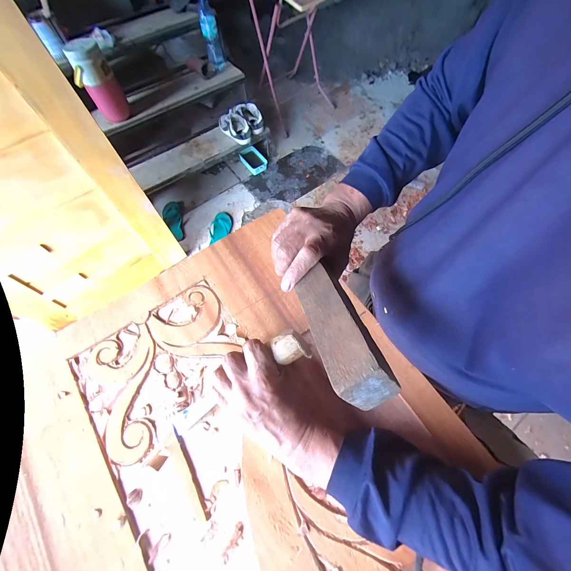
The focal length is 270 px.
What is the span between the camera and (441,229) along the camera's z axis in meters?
0.265

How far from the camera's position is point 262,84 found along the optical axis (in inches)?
68.76

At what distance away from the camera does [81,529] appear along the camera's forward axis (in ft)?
1.040

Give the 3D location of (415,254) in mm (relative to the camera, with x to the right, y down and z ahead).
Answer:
(144, -34, 302)

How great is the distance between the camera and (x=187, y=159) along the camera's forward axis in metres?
1.401

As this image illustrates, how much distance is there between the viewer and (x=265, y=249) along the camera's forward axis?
461mm

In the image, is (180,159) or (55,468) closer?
(55,468)

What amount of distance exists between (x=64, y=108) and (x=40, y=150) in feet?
0.448

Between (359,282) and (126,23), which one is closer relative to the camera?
(359,282)

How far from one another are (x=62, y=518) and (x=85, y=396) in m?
0.133

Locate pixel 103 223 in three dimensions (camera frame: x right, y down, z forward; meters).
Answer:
(-0.699, -0.238, 1.049)

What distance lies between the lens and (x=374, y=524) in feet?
0.928

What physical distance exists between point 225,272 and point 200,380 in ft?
0.549

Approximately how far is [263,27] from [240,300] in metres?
2.356

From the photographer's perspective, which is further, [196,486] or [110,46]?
[110,46]

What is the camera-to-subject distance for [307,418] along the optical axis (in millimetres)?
331

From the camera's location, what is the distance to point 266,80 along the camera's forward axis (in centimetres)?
174.3

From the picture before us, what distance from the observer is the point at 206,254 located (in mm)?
455

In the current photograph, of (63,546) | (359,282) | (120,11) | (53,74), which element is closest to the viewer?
(63,546)

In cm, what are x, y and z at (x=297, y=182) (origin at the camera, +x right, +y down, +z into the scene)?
(7.2, -63.3, 168.3)

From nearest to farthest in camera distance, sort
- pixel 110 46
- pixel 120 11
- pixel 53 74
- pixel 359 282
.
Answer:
pixel 359 282 < pixel 53 74 < pixel 110 46 < pixel 120 11

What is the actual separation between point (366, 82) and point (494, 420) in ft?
7.757

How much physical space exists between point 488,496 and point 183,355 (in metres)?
0.383
